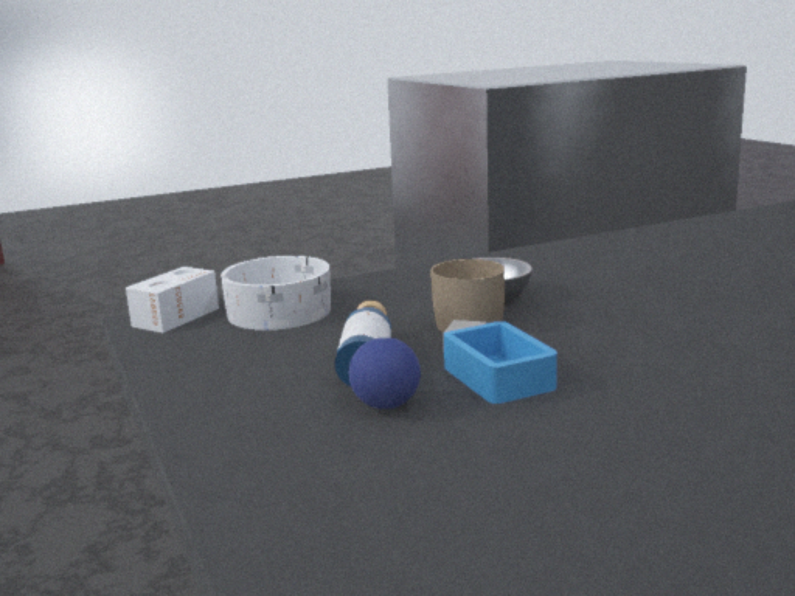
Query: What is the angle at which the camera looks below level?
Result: 18°
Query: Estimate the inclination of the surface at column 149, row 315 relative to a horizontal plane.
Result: 90°
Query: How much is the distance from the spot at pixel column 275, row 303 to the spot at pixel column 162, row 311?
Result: 118 mm
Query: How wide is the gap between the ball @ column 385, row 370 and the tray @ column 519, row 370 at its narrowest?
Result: 47 mm
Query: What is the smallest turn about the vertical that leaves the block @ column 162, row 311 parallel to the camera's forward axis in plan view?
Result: 32°
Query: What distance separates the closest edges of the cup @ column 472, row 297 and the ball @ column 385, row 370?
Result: 134 mm
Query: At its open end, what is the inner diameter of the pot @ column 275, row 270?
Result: 105 mm
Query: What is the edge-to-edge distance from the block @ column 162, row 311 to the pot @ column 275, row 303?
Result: 17 mm
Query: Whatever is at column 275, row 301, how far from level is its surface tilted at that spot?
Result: 88°
